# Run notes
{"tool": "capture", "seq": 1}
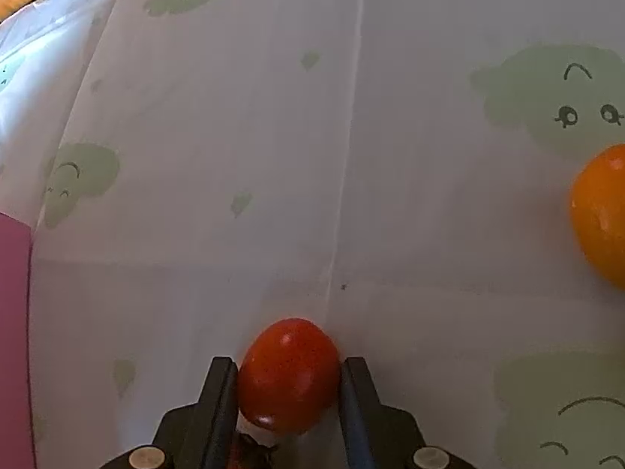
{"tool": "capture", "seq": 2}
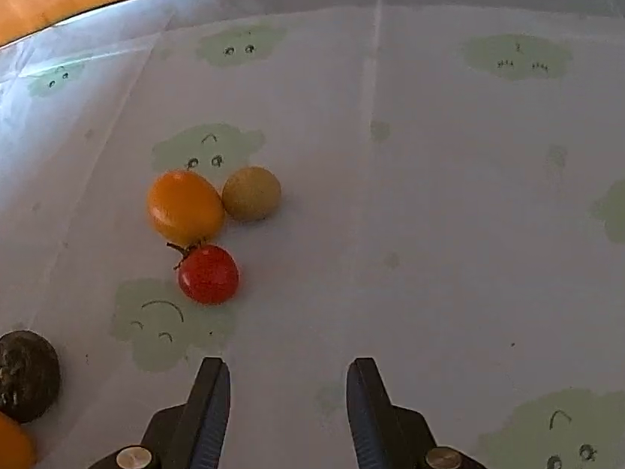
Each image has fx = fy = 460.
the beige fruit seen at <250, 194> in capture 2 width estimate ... 3 cm.
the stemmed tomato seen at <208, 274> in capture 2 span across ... 3 cm.
